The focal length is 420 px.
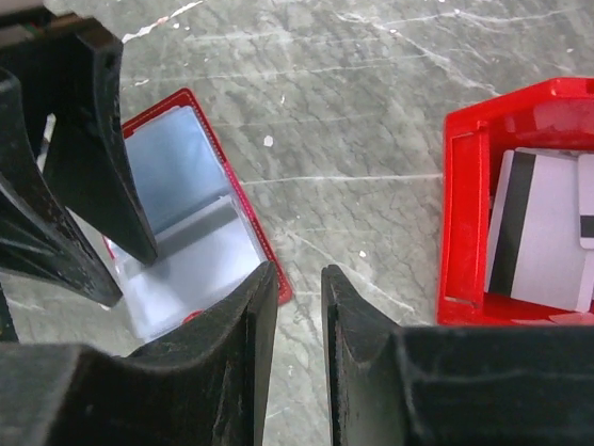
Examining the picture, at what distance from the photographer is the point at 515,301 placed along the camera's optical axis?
0.234 m

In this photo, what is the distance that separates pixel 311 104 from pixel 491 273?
0.156 meters

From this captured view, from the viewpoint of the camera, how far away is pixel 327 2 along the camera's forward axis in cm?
28.3

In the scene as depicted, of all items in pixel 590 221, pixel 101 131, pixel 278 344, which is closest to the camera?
pixel 101 131

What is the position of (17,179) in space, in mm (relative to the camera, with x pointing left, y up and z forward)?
(110, 17, 169)

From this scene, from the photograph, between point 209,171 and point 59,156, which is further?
point 209,171

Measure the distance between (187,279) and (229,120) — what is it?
111 mm

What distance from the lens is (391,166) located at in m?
0.267

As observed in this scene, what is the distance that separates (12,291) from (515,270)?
1.122 ft

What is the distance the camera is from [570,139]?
225 millimetres

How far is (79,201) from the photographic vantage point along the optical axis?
0.237 metres

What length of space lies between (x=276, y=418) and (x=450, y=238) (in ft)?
0.519

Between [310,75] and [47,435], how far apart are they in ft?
0.909

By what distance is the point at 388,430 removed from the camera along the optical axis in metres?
0.039

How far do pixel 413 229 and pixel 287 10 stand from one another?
17.3 centimetres

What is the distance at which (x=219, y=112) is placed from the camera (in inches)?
11.48

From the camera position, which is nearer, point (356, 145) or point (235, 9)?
point (356, 145)

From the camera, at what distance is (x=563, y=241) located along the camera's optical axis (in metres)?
0.232

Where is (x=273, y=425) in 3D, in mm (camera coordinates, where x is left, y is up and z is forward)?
(15, -130, 269)

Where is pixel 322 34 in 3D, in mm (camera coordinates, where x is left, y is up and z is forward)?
(-17, 128, 282)

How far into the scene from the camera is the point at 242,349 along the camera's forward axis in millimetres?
83

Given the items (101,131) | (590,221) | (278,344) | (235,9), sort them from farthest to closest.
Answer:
(235,9), (278,344), (590,221), (101,131)

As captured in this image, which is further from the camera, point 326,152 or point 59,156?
point 326,152
